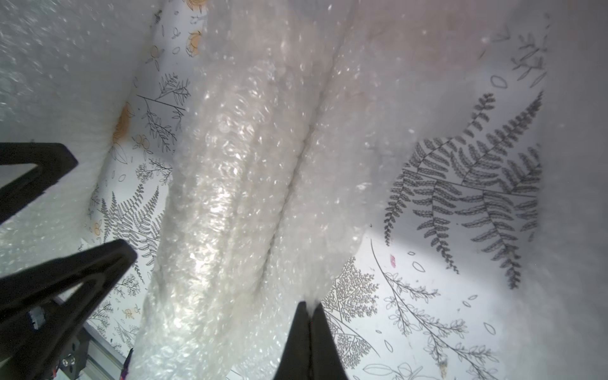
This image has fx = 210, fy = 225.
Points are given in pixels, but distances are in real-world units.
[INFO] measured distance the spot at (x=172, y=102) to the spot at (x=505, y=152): 24.8 cm.
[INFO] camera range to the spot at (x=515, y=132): 11.6 cm.
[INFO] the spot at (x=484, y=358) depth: 13.2 cm.
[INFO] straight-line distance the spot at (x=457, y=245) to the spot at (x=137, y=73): 29.0 cm.
